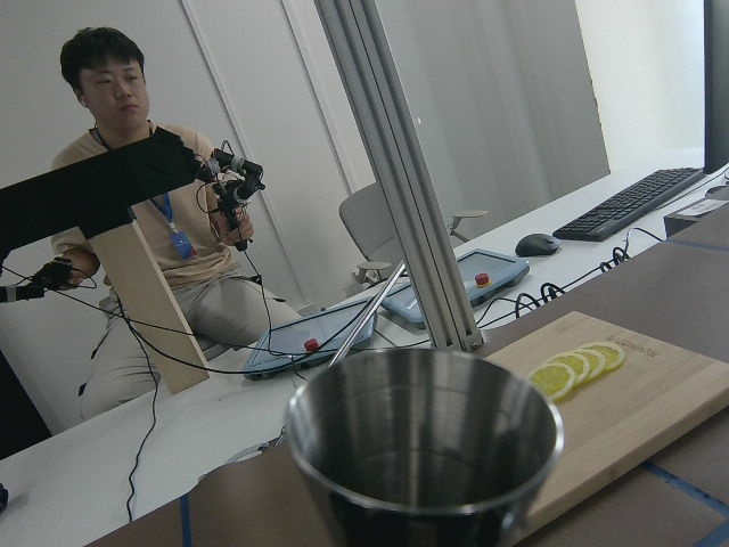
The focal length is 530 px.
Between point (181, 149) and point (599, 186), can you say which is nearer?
point (181, 149)

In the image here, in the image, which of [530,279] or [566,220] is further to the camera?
[566,220]

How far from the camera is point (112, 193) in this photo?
1.101 meters

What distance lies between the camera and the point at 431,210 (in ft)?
2.174

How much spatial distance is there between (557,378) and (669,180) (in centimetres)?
106.3

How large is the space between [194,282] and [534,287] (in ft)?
3.361

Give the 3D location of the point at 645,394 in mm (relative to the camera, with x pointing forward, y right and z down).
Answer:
(507, 269, 114)

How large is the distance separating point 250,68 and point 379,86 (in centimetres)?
200.4

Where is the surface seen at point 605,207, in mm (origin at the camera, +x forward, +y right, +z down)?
(1346, 611, -174)

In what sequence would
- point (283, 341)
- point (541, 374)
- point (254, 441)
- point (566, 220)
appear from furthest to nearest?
point (566, 220)
point (283, 341)
point (254, 441)
point (541, 374)

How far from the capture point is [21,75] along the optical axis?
2093 millimetres

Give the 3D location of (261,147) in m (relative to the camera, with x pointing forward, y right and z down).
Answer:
(2.486, -0.486, -0.605)

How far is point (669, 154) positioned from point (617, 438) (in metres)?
1.493

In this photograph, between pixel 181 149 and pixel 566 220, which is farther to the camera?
pixel 566 220

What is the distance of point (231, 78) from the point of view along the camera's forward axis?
238.5cm

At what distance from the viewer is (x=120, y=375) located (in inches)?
53.56

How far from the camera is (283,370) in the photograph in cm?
111.7

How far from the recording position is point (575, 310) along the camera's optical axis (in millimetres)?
732

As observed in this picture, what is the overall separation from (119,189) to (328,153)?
1.603 metres

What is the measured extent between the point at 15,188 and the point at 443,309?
2.927ft

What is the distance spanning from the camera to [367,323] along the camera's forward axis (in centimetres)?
109.9

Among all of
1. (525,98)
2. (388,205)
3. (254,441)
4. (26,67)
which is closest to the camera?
(388,205)

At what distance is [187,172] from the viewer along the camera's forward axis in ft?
3.752
